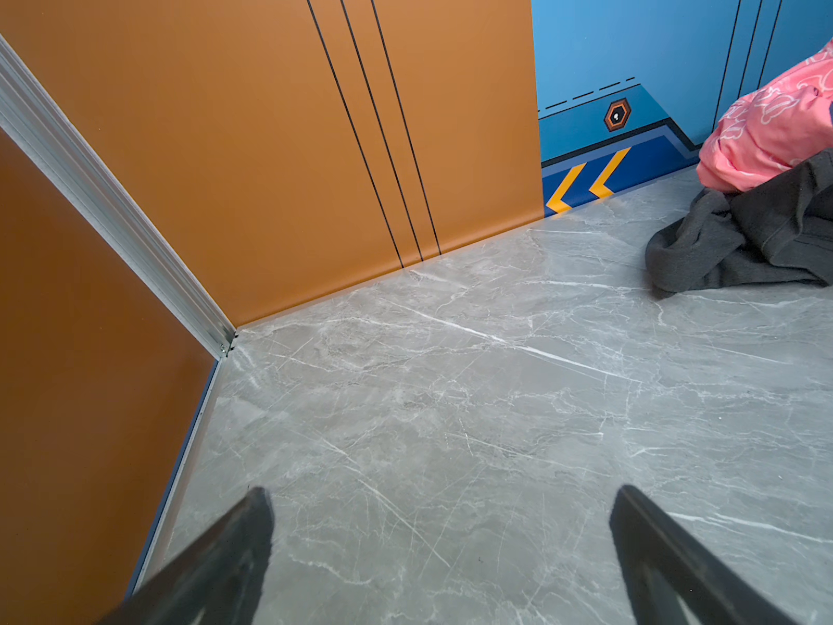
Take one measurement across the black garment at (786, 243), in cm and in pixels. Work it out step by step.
True size ≈ 10.4 cm
Opposite edges: (767, 182), (799, 281)
Size in the image = √((799 − 767)² + (281 − 182)²) = 104 px
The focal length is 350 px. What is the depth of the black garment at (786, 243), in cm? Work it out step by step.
Distance = focal length × true size / size in the image = 350 × 10.4 / 104 = 35.0 cm
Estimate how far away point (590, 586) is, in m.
0.248
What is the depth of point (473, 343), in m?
0.439
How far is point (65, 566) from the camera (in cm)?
32.0
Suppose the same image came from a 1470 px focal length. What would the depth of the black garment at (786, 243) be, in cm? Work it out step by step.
Distance = focal length × true size / size in the image = 1470 × 10.4 / 104 = 147.0 cm
